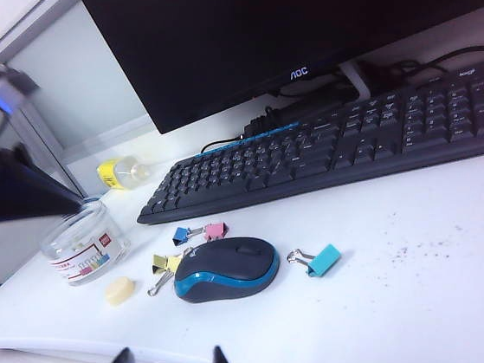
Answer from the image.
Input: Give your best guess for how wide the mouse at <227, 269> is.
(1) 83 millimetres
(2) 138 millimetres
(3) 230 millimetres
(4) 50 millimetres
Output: 4
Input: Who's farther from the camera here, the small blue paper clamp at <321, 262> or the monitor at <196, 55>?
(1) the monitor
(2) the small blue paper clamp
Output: 1
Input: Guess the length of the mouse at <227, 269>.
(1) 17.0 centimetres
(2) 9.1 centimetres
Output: 2
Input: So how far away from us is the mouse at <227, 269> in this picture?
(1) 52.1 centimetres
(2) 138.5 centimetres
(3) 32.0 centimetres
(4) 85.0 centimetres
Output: 3
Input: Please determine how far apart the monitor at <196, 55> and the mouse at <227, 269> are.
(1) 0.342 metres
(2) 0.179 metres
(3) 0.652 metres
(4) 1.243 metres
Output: 1
